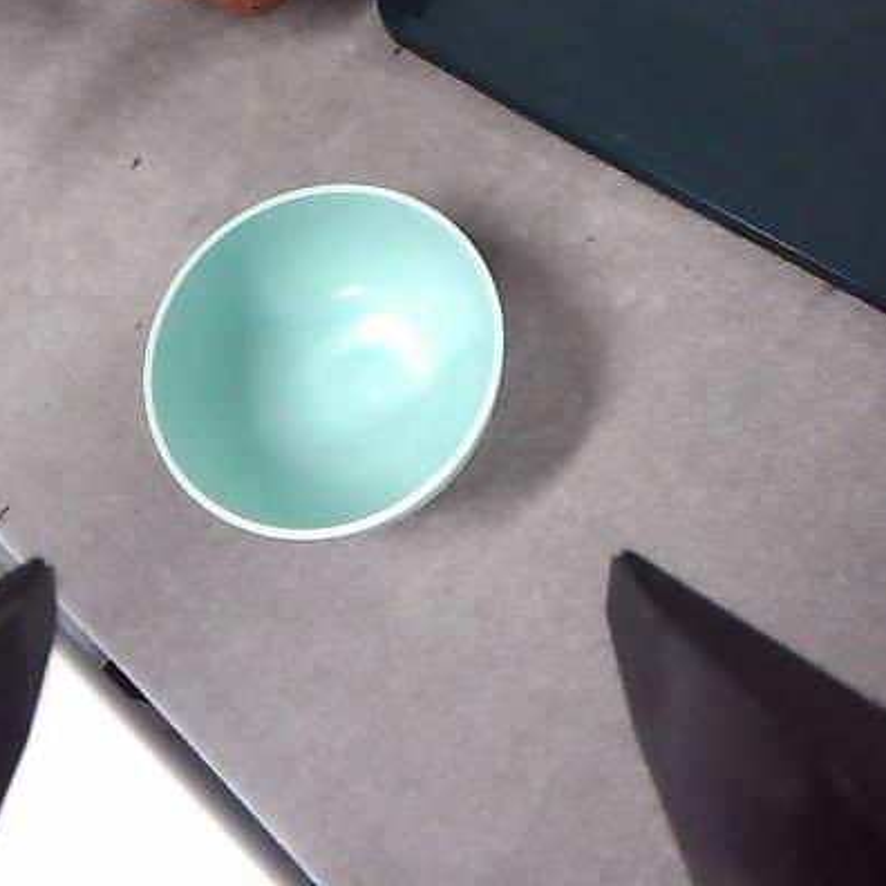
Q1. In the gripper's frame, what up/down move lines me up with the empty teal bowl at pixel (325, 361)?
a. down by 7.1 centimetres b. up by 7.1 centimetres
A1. a.

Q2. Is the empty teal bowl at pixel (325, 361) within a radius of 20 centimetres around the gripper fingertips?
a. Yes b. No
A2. b.

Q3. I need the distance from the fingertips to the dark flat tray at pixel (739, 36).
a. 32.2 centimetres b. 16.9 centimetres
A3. a.

